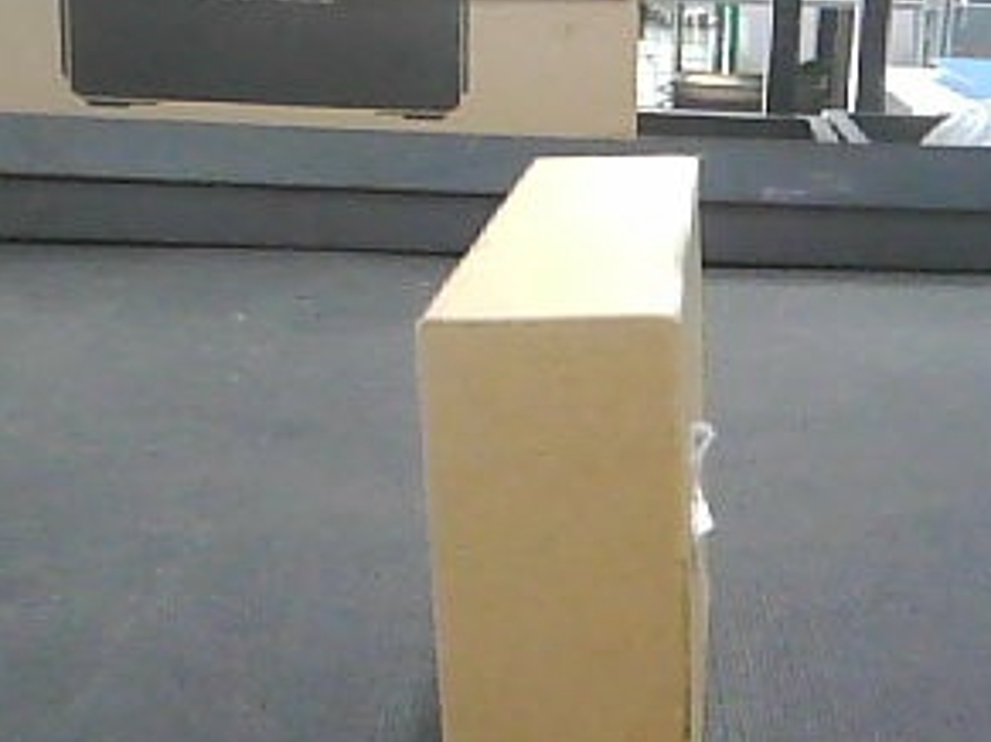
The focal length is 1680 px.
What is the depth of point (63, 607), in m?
0.537
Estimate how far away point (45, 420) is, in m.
0.710
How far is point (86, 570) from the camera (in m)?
0.565
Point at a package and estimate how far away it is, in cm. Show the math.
Location: (567, 529)
Endpoints: (426, 526), (705, 515)
Span in the image = √((705 − 426)² + (526 − 515)²) = 279 px
Physical span ≈ 5.5 cm
Depth = focal length × physical span ÷ span in the image = 1680 × 5.5 ÷ 279 = 33.1 cm
